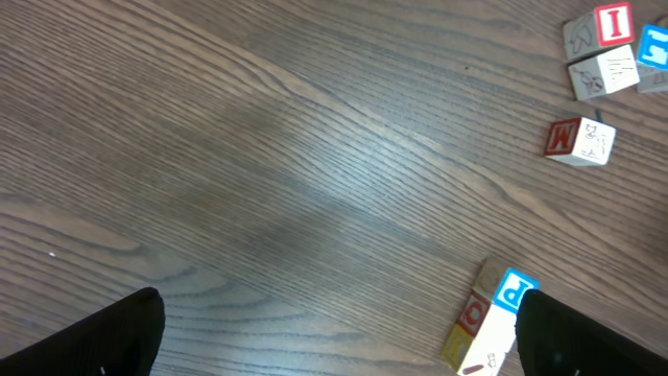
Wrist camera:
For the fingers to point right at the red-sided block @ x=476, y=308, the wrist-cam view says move down.
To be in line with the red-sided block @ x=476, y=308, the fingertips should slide one hundred twelve millimetres to the right.
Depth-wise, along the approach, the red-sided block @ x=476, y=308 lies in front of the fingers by one hundred twenty-seven millimetres.
